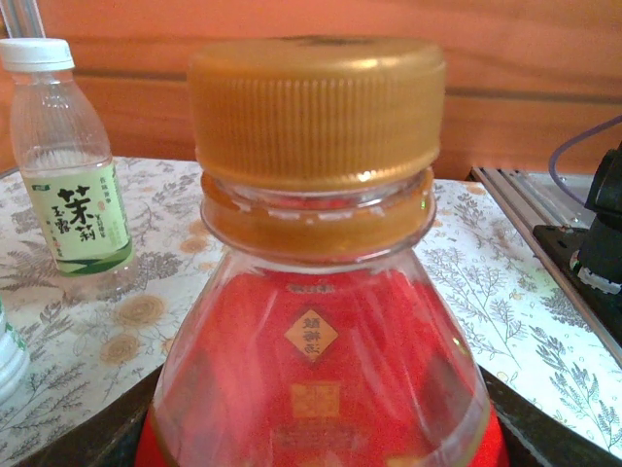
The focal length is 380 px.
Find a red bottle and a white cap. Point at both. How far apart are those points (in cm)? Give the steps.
Red bottle: pixel (321, 388), depth ≈ 5.9 cm
White cap: pixel (38, 53), depth ≈ 23.9 cm
Gap in the image plane ≈ 22.3 cm
Depth gap = 23.9 − 5.9 = 18.0 cm
Total distance = √(gap in the image plane² + depth gap²) = √(22.3² + 18.0²) = 28.7 cm
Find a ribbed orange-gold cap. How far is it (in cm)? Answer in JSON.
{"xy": [317, 107], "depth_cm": 4.6}
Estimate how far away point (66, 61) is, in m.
0.26
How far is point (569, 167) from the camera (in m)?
0.64
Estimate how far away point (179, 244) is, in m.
0.41
